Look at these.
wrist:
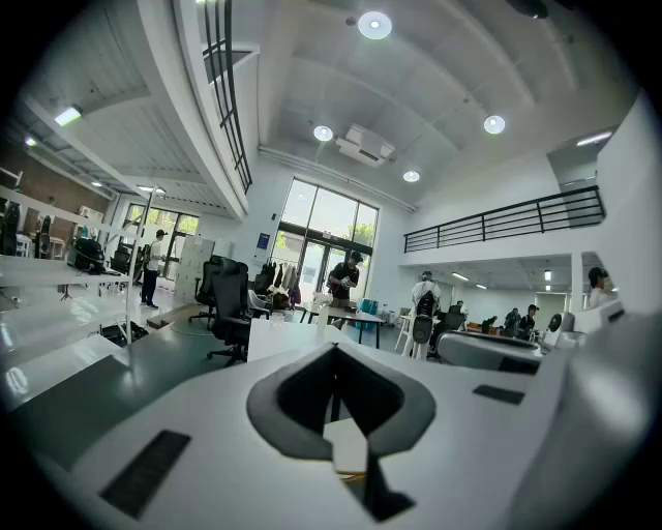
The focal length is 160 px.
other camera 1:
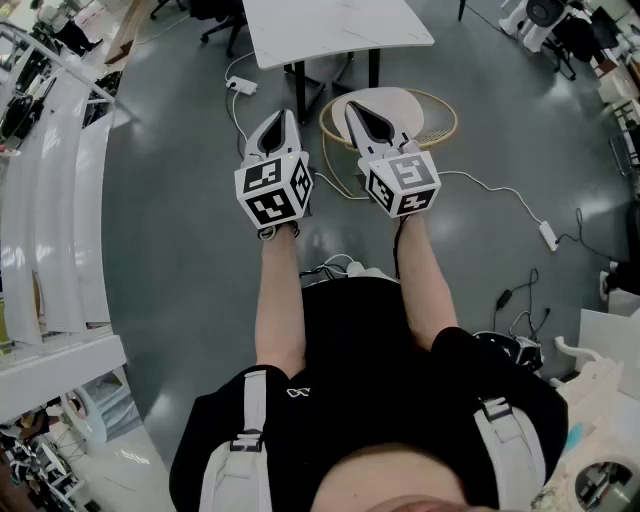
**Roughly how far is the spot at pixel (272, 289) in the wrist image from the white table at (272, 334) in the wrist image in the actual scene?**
3.72 metres

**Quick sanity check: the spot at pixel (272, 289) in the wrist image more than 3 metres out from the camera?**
yes

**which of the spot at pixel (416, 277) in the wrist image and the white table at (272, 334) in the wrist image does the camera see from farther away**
the spot at pixel (416, 277) in the wrist image

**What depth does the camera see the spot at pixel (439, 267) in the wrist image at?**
4.97 metres

